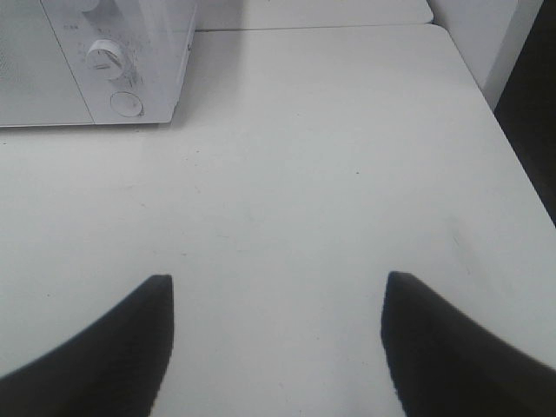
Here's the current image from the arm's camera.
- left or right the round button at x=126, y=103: left
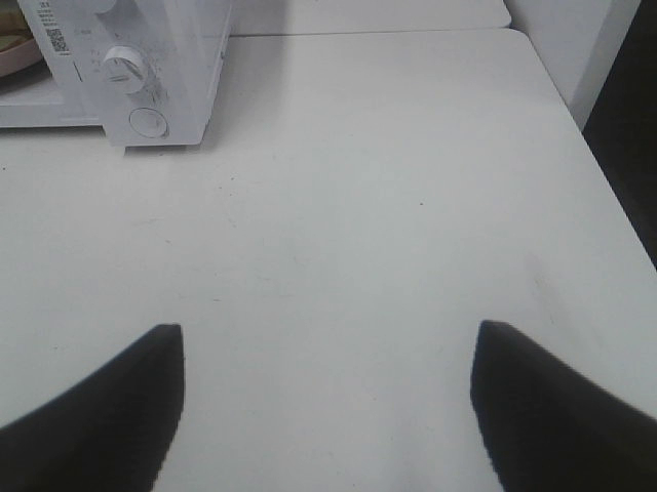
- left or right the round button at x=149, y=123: left
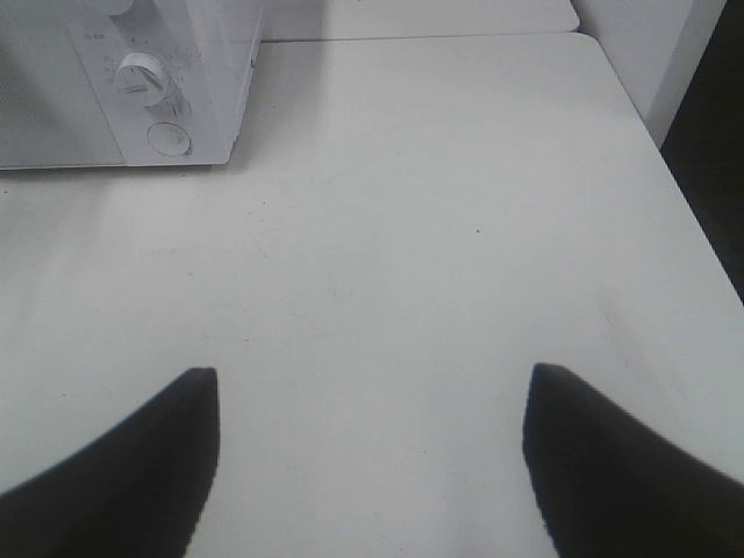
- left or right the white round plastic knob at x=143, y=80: left
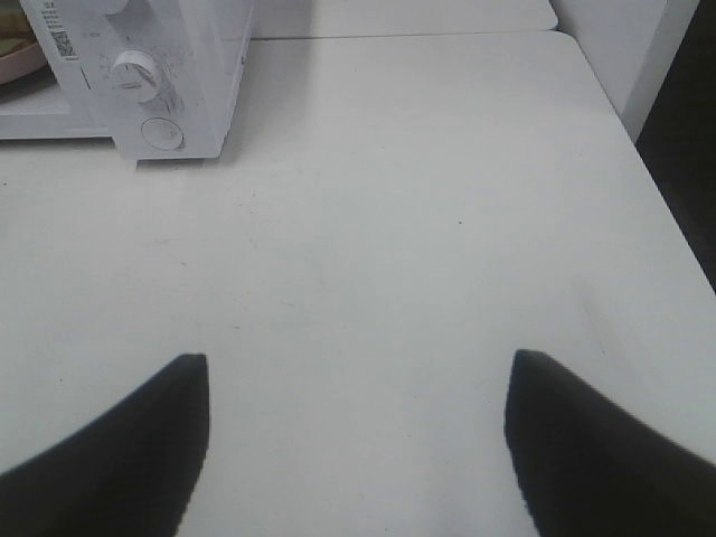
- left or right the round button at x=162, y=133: left
